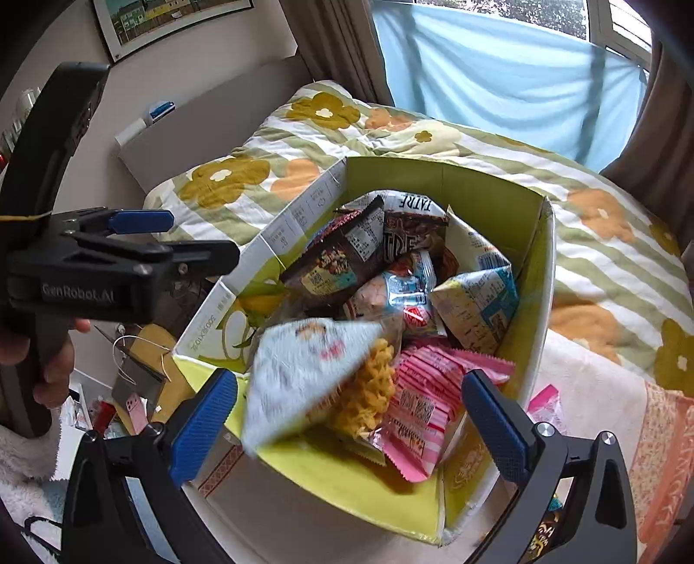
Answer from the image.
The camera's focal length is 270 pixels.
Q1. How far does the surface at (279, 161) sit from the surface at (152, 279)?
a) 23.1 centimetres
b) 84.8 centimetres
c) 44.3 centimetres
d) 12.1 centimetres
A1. b)

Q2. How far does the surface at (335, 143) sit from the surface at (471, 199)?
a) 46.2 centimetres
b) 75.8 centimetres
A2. b)

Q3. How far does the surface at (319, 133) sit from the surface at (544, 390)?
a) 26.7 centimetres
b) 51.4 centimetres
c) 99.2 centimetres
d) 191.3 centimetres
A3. c)

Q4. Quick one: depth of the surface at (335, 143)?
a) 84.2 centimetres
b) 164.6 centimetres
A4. a)

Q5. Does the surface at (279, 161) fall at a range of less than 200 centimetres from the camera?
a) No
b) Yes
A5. b)

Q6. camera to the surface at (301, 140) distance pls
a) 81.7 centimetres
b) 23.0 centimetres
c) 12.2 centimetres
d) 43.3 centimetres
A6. a)

